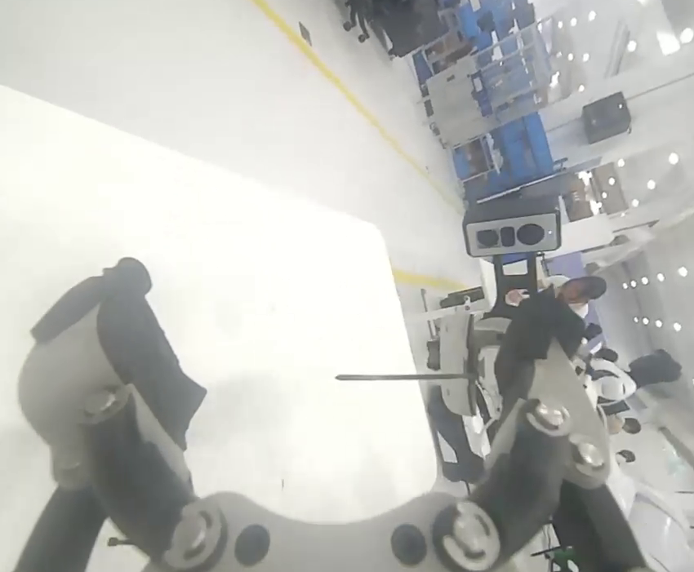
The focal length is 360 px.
1. The surface at (494,123) is how far from the surface at (593,252)? Report lengths in m.
3.11
2. Could you tell me how far apart the surface at (36,200) and the surface at (264,5) really are? Report lengths in m.
2.23
3. How far away does the surface at (65,330) sit from the point where this was shot? Report lengths in m.
0.08
4. More than 3 meters between the camera and the surface at (264,5)?
no
5. Between the surface at (36,200) and the surface at (494,123), which is further from where the shot was taken?
surface at (494,123)
6. Which of the surface at (211,157) and the surface at (593,252) is at the front, depth-wise?
surface at (211,157)
7. Give me the range from the camera to the surface at (551,15). Report lengths in m.
5.15
8. Quick check: how far is the surface at (211,157) from the surface at (65,330)? Report lengths in m.
1.44
